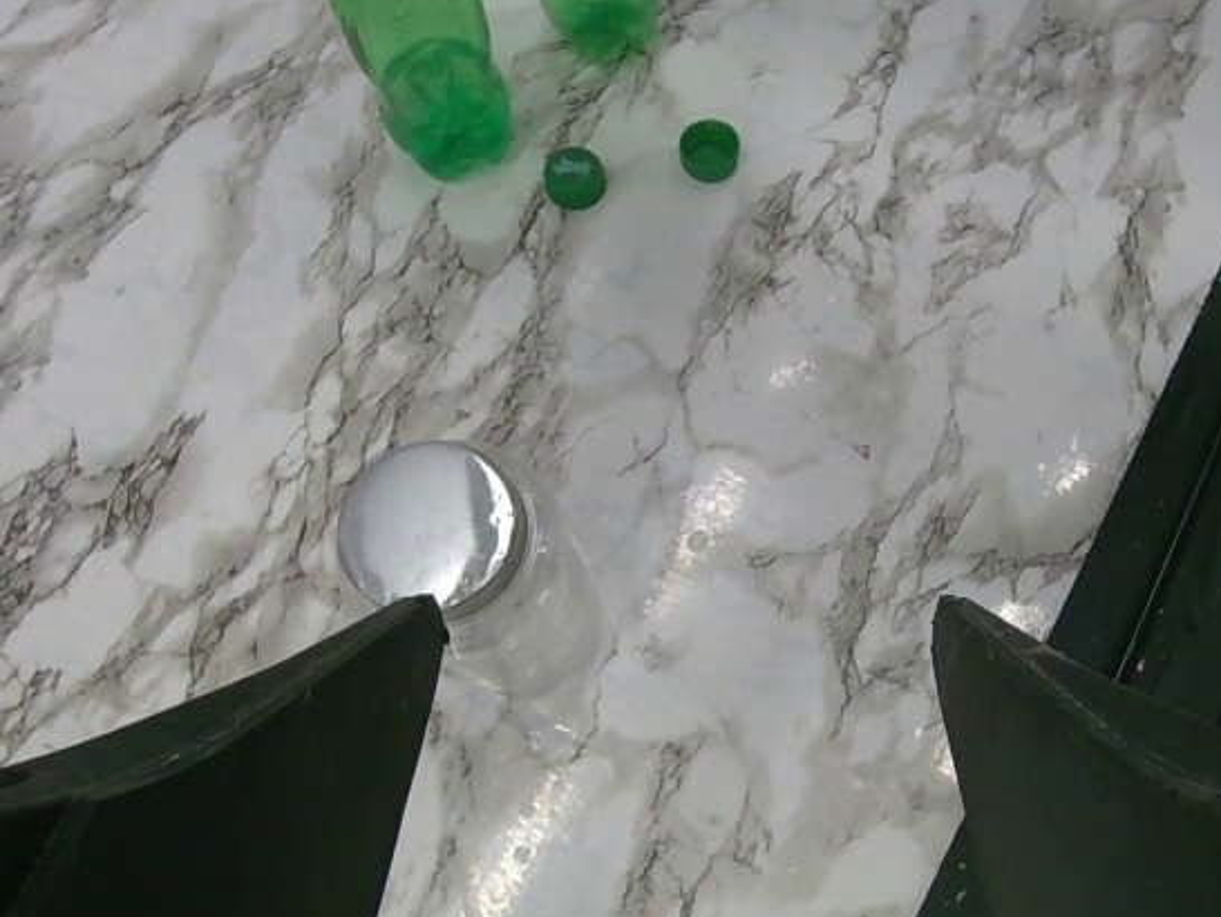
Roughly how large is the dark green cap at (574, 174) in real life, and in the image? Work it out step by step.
Physical size ≈ 3.0 cm
Opposite edges: (574, 148), (574, 209)
Size in pixels = 209 - 148 = 61 px
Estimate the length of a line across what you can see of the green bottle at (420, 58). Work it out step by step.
Physical size ≈ 5.4 cm
Opposite edges: (369, 76), (487, 36)
Size in pixels = √((487 - 369)² + (76 - 36)²) = 125 px
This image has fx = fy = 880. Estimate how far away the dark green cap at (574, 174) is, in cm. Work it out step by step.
Distance from the camera = focal length × physical size / size in pixels = 880 × 3.0 / 61 = 43.3 cm
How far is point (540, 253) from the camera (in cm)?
42.5
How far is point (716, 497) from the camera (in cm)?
38.9
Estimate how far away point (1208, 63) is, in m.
0.47
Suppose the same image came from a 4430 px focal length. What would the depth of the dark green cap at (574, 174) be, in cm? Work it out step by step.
Distance from the camera = focal length × physical size / size in pixels = 4430 × 3.0 / 61 = 217.9 cm
